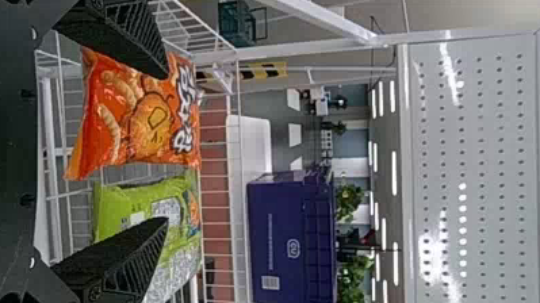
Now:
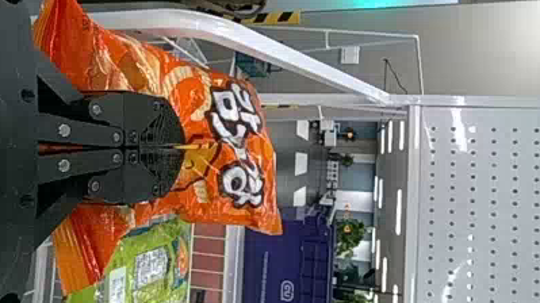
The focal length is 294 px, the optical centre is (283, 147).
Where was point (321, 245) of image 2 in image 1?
[322, 202]
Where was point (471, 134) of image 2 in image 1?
[458, 66]
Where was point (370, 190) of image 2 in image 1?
[364, 155]
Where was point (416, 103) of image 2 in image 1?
[403, 41]
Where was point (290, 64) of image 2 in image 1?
[279, 2]
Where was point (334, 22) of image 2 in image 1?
out of view
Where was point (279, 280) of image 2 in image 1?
[285, 239]
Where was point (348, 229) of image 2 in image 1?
[346, 194]
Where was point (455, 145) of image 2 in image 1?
[443, 78]
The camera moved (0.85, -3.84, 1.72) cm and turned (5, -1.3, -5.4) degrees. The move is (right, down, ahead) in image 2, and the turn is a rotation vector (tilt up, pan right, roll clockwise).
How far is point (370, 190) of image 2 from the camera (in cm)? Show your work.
Same point in image 1: (364, 155)
Lens distortion: small
Without the rotation = (364, 155) rotated by (-5, 1.3, 5.4) degrees = (369, 189)
Disparity in x = 369 - 370 = -1 px, too small to triangulate
Depth by eye ≈ 792.5 cm
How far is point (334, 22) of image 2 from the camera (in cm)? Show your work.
Same point in image 1: out of view, so can't triangulate
Depth by eye ≈ 223.2 cm
